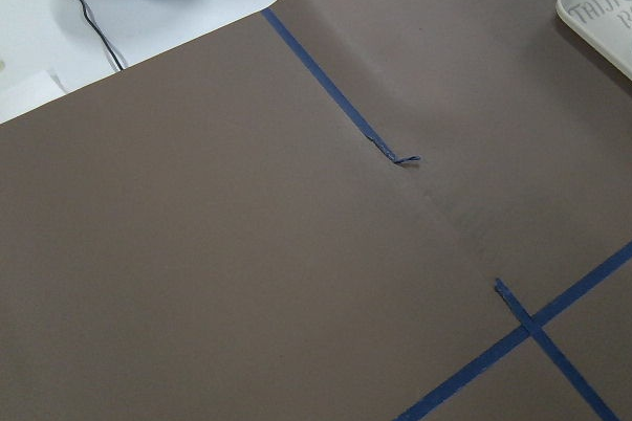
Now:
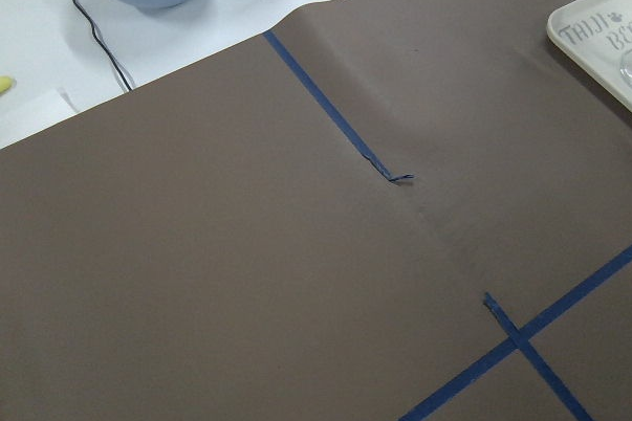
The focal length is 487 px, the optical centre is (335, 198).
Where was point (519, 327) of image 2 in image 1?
[532, 314]
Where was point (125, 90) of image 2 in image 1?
[116, 70]
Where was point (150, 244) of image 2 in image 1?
[143, 229]
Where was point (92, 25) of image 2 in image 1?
[84, 6]
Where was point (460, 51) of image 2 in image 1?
[467, 30]
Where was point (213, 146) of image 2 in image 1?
[209, 127]
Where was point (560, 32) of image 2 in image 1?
[570, 11]
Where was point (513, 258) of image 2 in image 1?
[524, 242]
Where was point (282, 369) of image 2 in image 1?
[283, 358]
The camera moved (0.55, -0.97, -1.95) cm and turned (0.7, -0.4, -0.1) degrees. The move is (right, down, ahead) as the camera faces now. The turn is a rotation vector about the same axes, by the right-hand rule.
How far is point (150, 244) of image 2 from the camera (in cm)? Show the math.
In image 1: (143, 229)
Lens distortion: small
Corrected for the turn = (143, 229) rotated by (-0.7, 0.4, 0.1) degrees = (147, 235)
Shift in y = 235 - 244 = -9 px, too small to triangulate
Depth ≈ 41.3 cm
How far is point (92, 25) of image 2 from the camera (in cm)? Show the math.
In image 1: (84, 6)
Lens distortion: small
Corrected for the turn = (84, 6) rotated by (-0.7, 0.4, 0.1) degrees = (90, 13)
Shift in y = 13 - 25 = -12 px
Pixels from centre = 13 - 198 = -185 px
Depth = (focal length · move down - pixels from centre · move ahead) / shift = (487 · (-0.97) - (-185) · (-1.95)) / (-12) = (-472.39 - 360.75) / (-12) = -833.14 / (-12) = 69.4 cm
